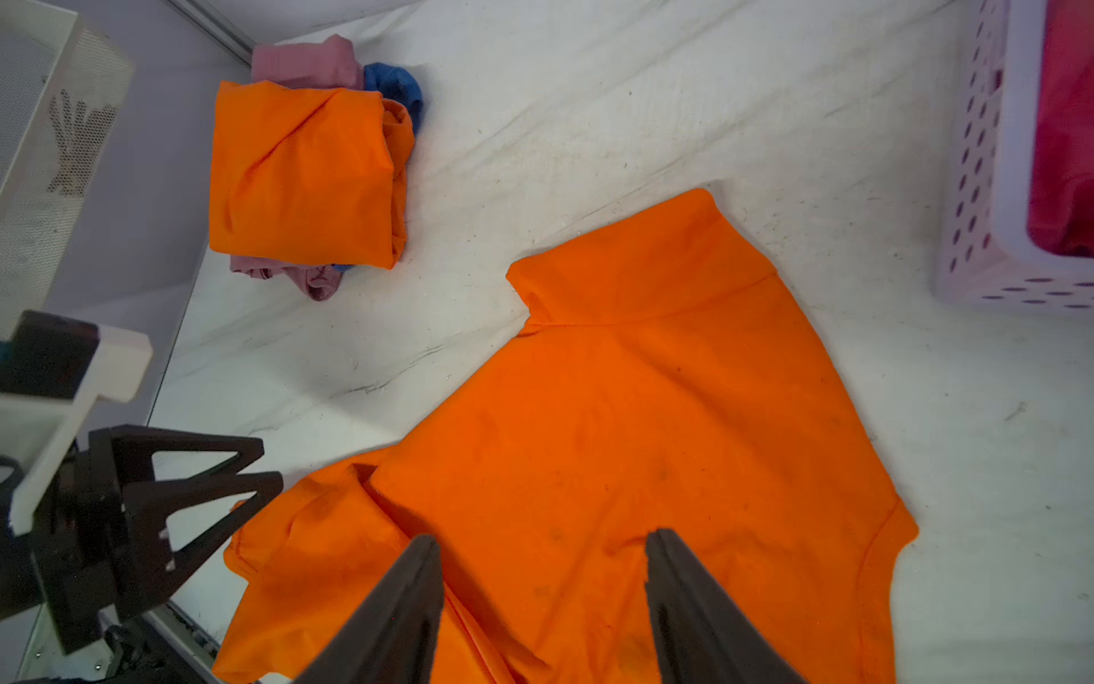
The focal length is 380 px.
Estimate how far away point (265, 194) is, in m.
0.369
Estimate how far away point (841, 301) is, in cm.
23.9
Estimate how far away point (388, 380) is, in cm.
37.4
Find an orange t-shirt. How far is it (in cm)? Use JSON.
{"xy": [309, 150], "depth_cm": 37.0}
